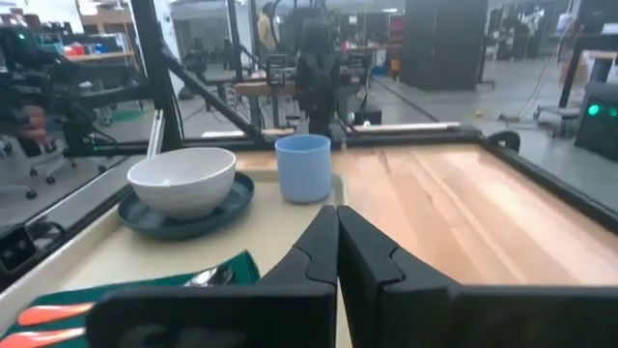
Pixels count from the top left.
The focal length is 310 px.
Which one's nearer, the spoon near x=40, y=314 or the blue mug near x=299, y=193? The spoon.
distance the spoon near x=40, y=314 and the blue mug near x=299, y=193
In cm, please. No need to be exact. 32 centimeters.
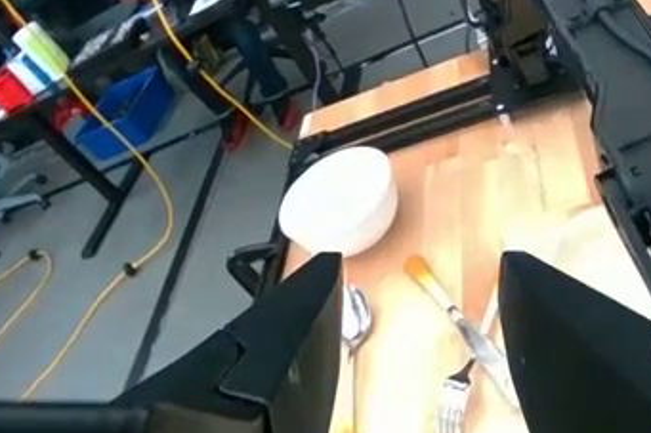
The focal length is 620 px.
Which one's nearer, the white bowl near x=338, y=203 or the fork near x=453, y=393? The fork.
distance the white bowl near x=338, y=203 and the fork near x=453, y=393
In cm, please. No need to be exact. 30 centimeters.
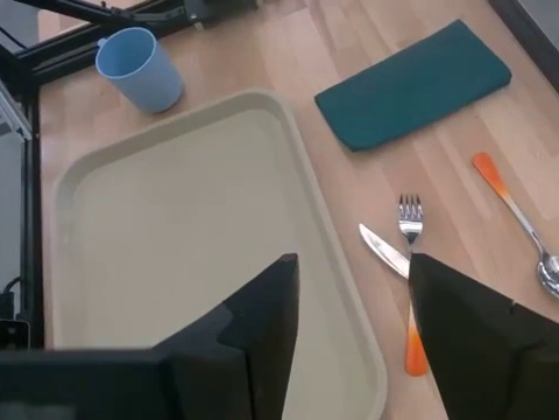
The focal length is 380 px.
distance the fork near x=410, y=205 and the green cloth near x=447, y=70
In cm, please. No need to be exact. 20 centimeters.
